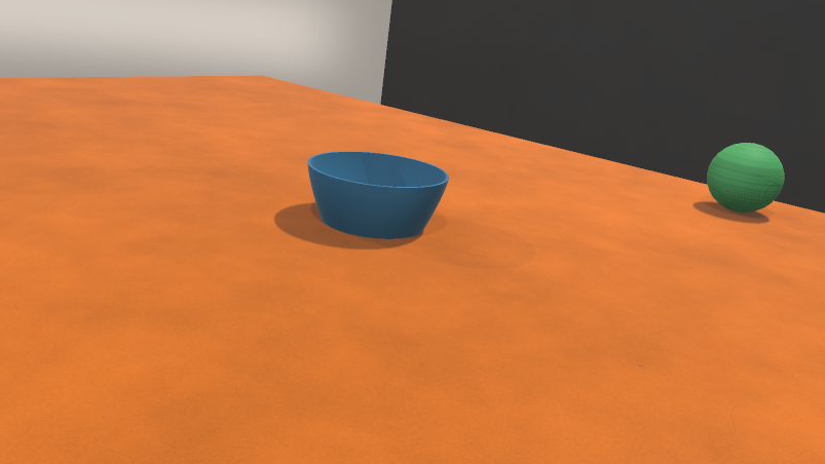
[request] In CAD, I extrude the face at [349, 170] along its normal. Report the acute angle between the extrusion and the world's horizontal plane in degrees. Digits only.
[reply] 17
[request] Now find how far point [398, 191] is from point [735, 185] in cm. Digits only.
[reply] 23.6
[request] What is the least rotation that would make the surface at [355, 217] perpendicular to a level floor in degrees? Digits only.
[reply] 20
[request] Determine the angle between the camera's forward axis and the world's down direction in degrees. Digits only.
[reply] 72
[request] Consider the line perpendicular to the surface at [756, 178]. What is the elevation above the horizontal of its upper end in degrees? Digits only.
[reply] 12
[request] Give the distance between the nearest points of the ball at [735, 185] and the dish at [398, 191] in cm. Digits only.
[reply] 19.4
